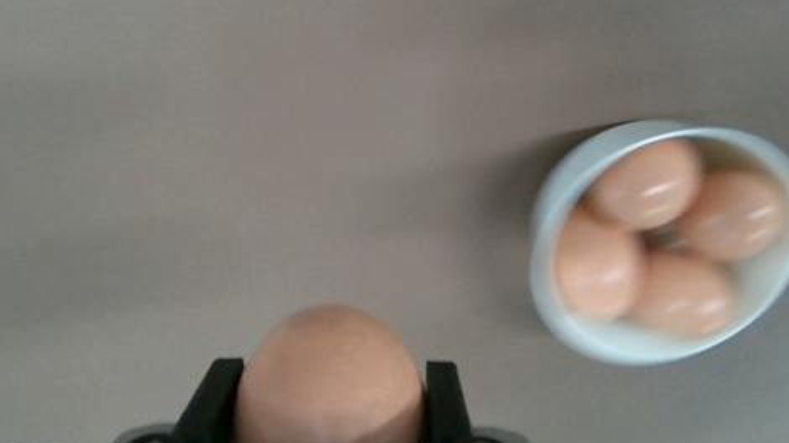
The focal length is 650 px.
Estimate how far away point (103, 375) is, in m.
0.35
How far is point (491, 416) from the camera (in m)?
0.38
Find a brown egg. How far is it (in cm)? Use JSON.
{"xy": [650, 187], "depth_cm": 27.2}
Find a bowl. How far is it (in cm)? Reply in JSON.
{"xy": [762, 276], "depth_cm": 29.8}
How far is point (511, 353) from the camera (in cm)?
35.9
